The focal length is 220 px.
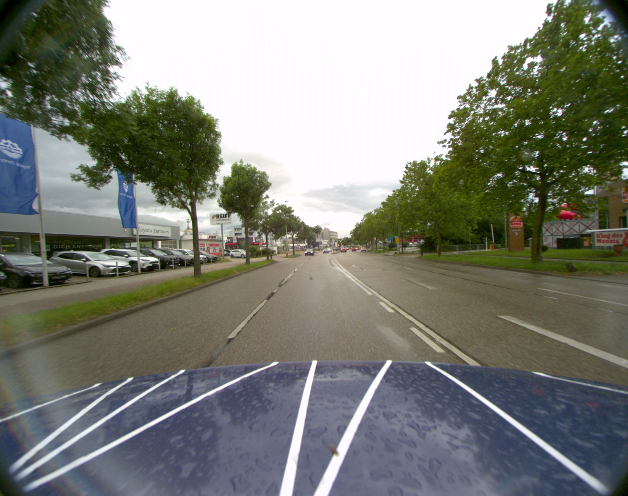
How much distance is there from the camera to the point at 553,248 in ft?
72.0

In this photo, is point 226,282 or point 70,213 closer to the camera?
point 226,282

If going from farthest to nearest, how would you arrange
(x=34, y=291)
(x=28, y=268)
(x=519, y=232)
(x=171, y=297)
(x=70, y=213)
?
1. (x=519, y=232)
2. (x=70, y=213)
3. (x=28, y=268)
4. (x=34, y=291)
5. (x=171, y=297)

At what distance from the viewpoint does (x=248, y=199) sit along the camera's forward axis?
18202 millimetres

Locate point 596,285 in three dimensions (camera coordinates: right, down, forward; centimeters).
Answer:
(1061, 134, 831)

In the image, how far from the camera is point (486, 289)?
8071 mm

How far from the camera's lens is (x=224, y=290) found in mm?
9381

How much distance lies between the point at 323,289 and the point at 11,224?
1830 centimetres

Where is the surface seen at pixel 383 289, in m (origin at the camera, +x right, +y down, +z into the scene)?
(2.64, 1.49, 8.53)

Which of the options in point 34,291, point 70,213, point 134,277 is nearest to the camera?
point 34,291

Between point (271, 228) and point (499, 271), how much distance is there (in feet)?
74.0

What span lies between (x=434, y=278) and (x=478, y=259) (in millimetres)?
10846

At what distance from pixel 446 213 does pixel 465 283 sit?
1599cm

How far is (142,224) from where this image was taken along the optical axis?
20896mm

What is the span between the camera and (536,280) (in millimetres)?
9676

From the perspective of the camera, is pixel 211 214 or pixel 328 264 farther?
pixel 211 214

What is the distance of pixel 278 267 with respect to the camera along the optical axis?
2001cm

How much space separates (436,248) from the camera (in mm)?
38305

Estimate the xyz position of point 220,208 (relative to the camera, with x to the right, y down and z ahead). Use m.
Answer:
(-7.88, -3.51, 18.31)

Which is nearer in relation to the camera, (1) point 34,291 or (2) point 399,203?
(1) point 34,291

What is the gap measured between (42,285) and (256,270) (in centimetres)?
1058

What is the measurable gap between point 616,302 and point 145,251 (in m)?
25.3

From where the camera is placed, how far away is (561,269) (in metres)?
10.7
